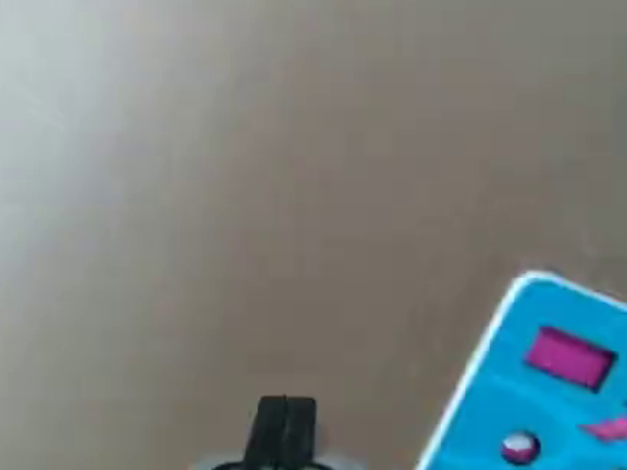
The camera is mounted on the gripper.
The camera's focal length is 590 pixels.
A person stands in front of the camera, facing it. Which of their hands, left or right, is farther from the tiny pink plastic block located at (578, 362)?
right
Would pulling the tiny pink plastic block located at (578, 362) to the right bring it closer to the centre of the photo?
no
